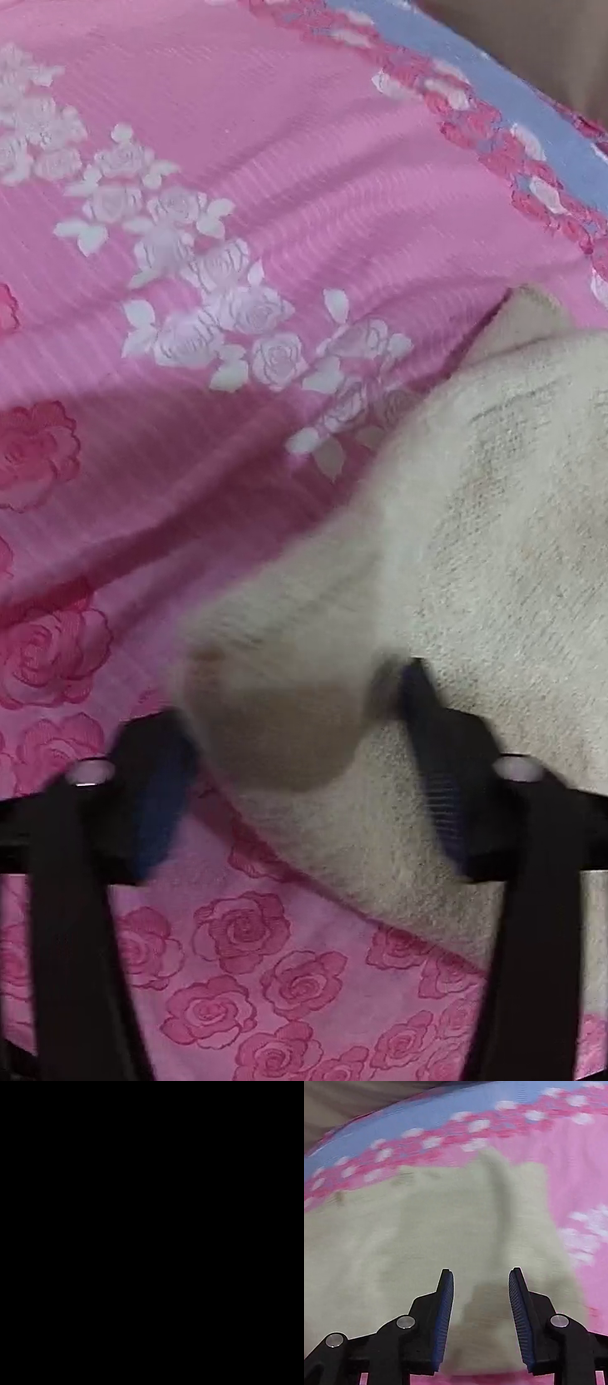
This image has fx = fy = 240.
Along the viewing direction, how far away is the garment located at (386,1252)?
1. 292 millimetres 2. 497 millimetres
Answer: 1.
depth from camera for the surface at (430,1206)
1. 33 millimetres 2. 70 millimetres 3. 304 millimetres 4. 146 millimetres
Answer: 3.
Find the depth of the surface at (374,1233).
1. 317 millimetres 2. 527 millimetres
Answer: 1.
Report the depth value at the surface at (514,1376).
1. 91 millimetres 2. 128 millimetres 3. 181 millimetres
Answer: 3.
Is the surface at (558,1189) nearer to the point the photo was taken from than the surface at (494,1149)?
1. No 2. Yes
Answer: 2.
